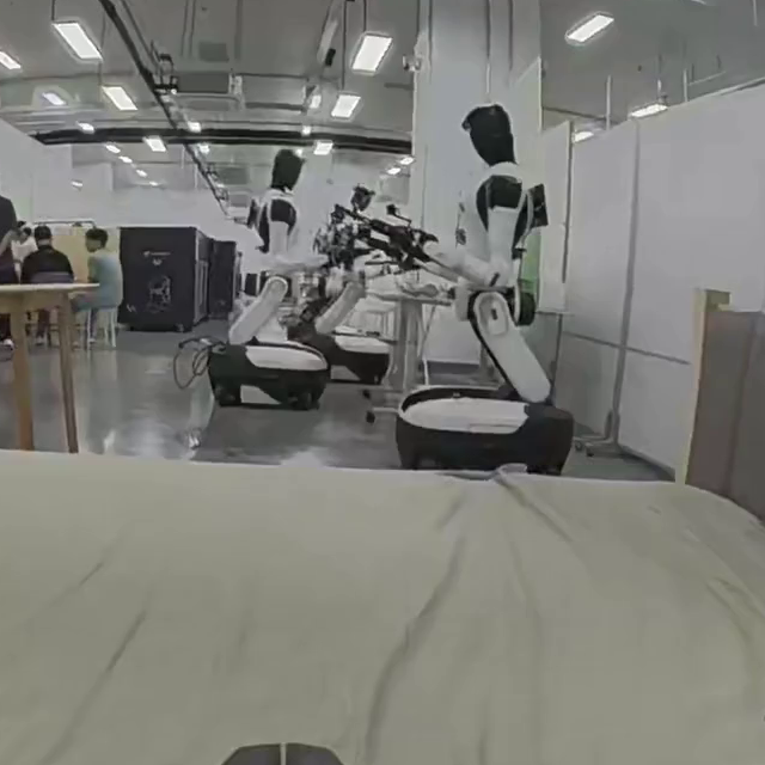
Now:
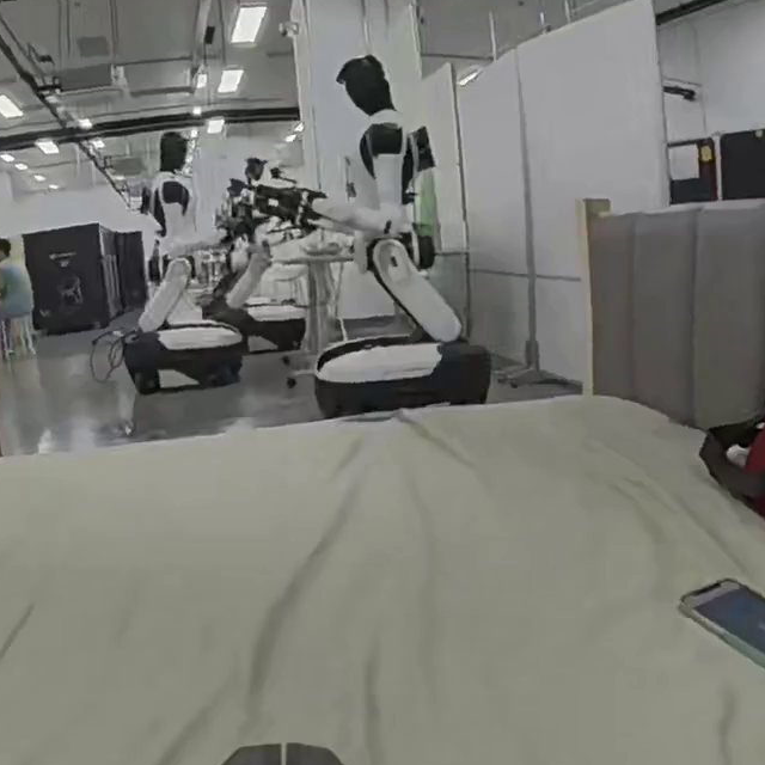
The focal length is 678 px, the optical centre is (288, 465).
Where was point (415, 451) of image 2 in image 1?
[515, 518]
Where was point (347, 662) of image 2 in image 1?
[459, 731]
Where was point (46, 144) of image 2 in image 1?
[153, 141]
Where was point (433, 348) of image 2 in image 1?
[520, 407]
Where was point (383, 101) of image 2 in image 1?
[505, 153]
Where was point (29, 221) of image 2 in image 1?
[126, 215]
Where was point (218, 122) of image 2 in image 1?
[326, 145]
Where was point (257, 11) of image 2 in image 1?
[382, 41]
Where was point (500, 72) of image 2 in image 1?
[619, 138]
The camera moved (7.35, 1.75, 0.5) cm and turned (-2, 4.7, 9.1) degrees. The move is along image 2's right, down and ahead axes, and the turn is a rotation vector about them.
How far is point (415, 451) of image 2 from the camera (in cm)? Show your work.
In image 1: (515, 518)
Lens distortion: too large to triangulate
Estimated depth ≈ 98.5 cm
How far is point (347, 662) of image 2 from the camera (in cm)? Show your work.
In image 1: (459, 731)
Lens distortion: too large to triangulate
Estimated depth ≈ 48.0 cm
